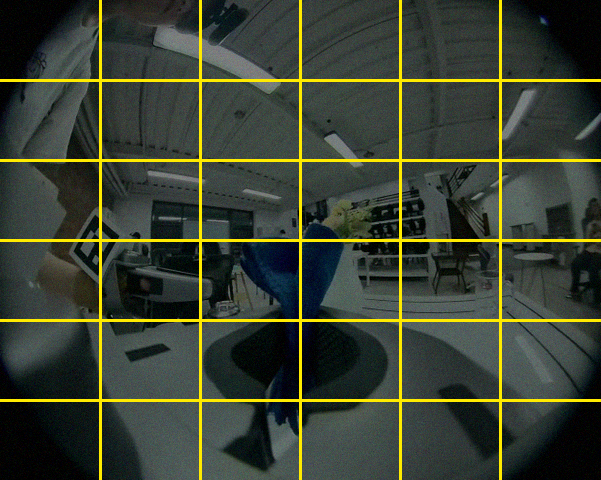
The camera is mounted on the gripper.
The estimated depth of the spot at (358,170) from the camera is 10.3 ft.
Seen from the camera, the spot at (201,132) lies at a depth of 5.3 ft.
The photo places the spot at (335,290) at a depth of 1.2 ft.
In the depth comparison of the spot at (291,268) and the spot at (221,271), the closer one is the spot at (291,268).
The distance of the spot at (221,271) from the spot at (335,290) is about 3.2 ft.
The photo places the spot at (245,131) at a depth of 6.0 ft.
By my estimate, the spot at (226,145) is 6.8 ft from the camera.
